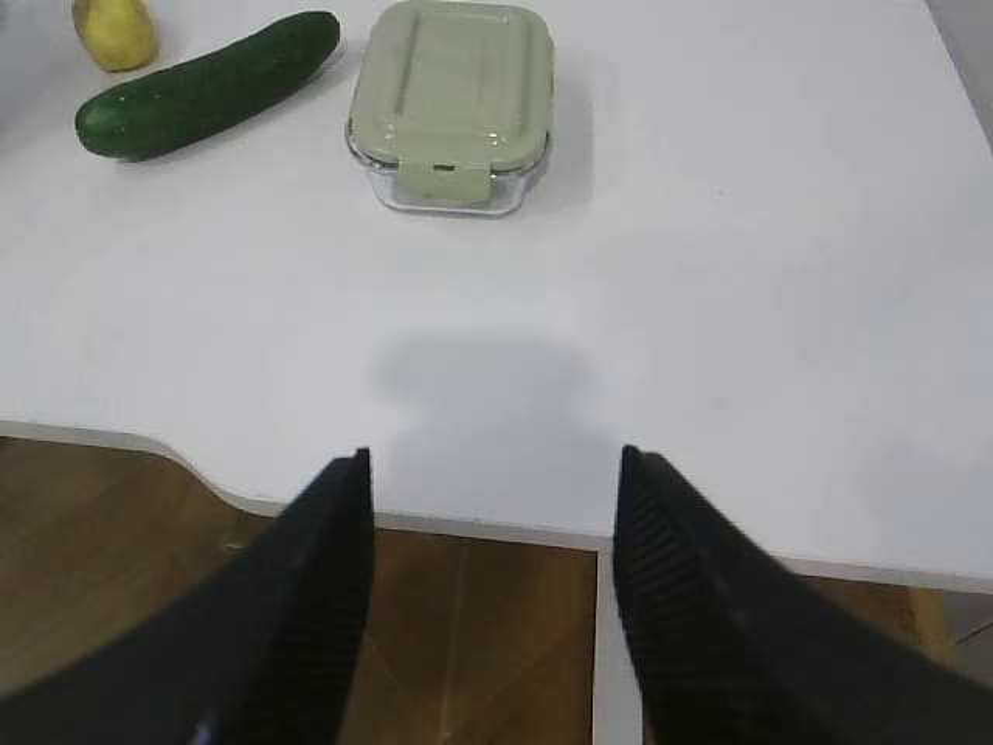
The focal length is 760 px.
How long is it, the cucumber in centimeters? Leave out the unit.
16.6
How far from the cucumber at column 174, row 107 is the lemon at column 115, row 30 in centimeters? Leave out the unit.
9.0
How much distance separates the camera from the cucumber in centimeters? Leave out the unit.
42.6
